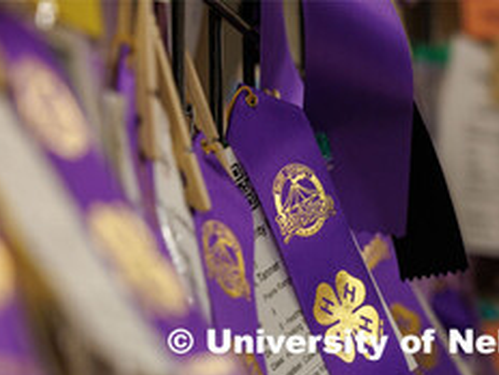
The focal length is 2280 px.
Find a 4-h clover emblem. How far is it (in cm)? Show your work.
Location: (349, 317)
Edge pixels: (328, 283), (371, 358)
Span in the image = √((371 - 328)² + (358 - 283)²) = 86 px
Actual span ≈ 3.8 cm
Depth = focal length × actual span / span in the image = 2280 × 3.8 / 86 = 100.7 cm
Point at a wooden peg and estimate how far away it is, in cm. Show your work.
Location: (179, 132)
Edge pixels: (153, 26), (201, 210)
Span in the image = √((201 - 153)² + (210 - 26)²) = 190 px
Actual span ≈ 7.4 cm
Depth = focal length × actual span / span in the image = 2280 × 7.4 / 190 = 88.8 cm
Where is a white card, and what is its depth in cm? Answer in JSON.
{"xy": [52, 229], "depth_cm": 64.8}
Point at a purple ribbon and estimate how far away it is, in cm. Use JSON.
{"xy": [153, 281], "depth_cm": 69.9}
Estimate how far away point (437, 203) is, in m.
1.114
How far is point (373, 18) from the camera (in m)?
1.073
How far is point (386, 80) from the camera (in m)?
1.072
